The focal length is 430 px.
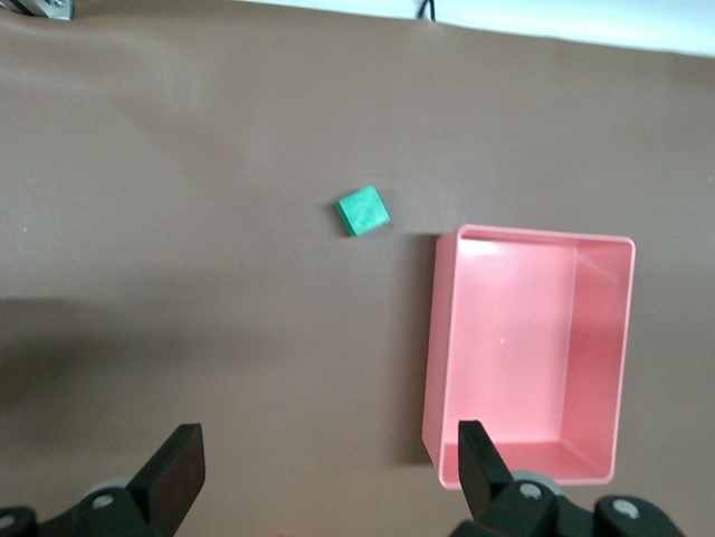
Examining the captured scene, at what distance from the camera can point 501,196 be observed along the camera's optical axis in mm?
616

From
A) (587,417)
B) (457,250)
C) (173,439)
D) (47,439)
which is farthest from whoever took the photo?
(587,417)

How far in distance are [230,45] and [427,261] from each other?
380 mm

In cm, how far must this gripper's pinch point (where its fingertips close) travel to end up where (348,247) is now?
43.2

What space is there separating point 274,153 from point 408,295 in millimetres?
262

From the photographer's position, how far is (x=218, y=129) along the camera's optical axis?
1.802ft

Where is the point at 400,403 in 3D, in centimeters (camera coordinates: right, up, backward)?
(5.7, -18.9, -61.4)

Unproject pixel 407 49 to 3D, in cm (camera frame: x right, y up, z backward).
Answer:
(6.3, 29.7, -58.0)

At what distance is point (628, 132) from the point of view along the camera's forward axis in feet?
2.10

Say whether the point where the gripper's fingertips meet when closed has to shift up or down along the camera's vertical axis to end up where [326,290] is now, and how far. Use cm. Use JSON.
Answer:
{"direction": "up", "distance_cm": 3.3}

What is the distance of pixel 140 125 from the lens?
53.4 centimetres

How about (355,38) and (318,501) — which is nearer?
(355,38)

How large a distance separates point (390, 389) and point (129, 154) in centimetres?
46.1

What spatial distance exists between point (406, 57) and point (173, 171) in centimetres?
34.1

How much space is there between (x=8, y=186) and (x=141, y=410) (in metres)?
0.32

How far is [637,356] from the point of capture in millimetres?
671

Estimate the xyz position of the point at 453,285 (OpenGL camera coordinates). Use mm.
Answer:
(111, -19, -517)

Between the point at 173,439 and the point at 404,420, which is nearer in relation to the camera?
the point at 173,439

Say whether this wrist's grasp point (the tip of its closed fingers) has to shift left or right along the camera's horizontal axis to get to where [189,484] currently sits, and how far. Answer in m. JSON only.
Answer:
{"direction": "left", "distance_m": 0.044}

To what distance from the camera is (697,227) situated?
2.201 feet

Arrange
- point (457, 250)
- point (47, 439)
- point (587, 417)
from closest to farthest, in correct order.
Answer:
point (457, 250)
point (47, 439)
point (587, 417)

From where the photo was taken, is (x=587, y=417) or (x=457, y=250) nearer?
(x=457, y=250)

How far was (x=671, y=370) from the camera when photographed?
0.68 metres

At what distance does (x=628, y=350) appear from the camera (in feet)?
2.19

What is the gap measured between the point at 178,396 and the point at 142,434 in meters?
0.07

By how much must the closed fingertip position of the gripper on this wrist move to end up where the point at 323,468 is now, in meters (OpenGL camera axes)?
(-0.041, -0.217, -0.439)

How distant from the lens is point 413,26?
1.899 feet
